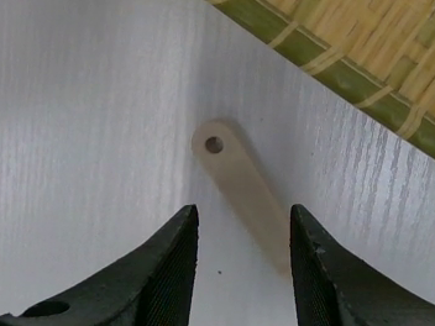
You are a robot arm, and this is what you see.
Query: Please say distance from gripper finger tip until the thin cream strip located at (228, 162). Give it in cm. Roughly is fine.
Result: About 2cm
